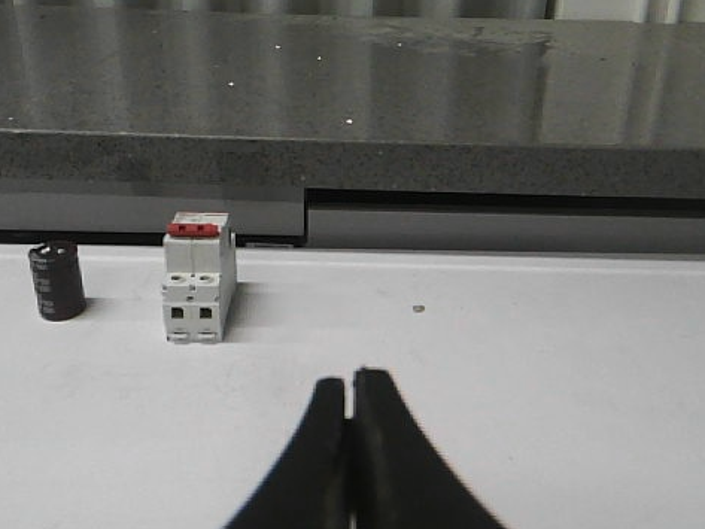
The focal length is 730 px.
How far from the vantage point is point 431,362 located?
1.498ft

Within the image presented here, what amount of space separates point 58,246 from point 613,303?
15.12 inches

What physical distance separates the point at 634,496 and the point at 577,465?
0.097ft

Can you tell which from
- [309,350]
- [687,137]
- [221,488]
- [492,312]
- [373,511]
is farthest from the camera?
[687,137]

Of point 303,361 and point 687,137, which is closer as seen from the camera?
point 303,361

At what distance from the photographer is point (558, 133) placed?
568mm

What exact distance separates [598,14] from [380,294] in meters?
0.752

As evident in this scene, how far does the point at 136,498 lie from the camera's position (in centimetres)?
35.6

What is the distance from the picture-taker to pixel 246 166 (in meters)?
0.546

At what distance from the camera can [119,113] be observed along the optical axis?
0.578 metres

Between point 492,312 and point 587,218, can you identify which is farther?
point 587,218

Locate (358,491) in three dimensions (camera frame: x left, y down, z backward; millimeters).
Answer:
(-1, 28, -93)

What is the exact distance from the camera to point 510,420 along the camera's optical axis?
1.345 ft

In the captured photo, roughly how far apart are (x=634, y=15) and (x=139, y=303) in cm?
88.4

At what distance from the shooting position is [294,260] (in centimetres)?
57.6

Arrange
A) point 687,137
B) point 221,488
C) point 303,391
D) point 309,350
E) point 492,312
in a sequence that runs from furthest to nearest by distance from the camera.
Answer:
point 687,137 → point 492,312 → point 309,350 → point 303,391 → point 221,488

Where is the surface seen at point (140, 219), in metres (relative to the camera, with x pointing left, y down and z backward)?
(0.168, -0.036, -0.581)

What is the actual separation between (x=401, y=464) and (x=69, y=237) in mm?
558

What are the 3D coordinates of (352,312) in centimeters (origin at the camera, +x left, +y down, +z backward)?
(0.0, 3.3, -50.9)

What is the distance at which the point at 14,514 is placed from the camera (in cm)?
34.6

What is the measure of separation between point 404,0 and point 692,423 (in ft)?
2.605

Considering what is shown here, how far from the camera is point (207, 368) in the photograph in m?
0.448

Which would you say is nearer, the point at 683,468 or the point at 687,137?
the point at 683,468
